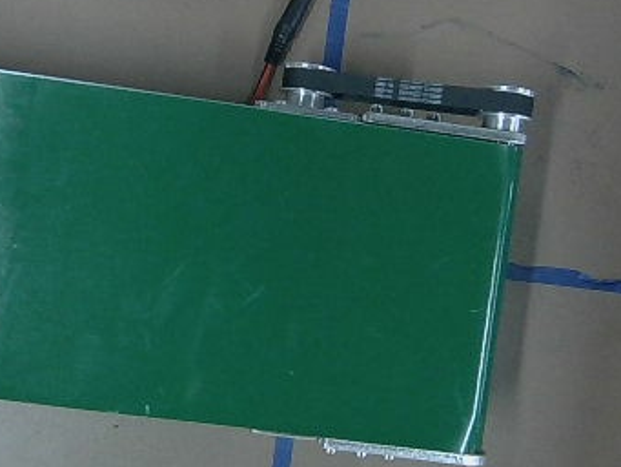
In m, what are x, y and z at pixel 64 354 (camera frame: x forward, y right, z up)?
(0.395, -0.115, -0.057)

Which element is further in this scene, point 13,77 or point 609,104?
point 609,104

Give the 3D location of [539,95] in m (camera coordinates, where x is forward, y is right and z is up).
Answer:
(0.473, 0.129, 0.077)

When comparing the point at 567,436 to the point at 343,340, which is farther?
the point at 567,436

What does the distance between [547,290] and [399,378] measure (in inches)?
4.81

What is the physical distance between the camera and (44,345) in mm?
394

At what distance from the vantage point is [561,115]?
0.475m

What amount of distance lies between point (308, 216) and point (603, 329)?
0.649 feet

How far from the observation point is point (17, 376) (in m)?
0.394

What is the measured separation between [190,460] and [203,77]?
21.0 cm

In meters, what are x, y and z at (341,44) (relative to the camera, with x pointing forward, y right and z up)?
(0.462, 0.017, 0.104)

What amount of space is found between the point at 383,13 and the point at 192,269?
0.592ft

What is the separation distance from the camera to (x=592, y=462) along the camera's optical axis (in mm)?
486

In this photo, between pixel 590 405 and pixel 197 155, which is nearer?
pixel 197 155

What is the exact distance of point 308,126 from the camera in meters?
0.396

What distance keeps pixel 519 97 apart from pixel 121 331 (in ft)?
0.724

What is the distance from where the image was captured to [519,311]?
1.568 ft

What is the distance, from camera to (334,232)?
0.401m

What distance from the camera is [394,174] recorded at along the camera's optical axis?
0.401m

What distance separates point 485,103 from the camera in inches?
16.06

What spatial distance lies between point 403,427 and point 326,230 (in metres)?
0.102
